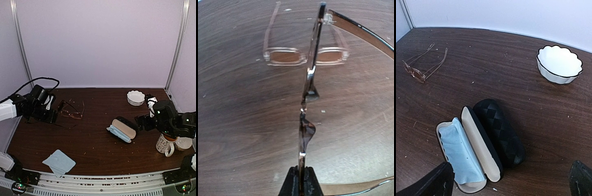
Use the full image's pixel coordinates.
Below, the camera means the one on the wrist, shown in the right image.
Centering the tool tip on the white scalloped bowl at [559, 63] calls for a sideways translation of 15.2 centimetres to the right.
Measured against the claw, the copper-framed sunglasses at [417, 75] lies left.
From the fingertips, the distance to the light-blue cloth at [459, 153] comes to 19.9 centimetres.
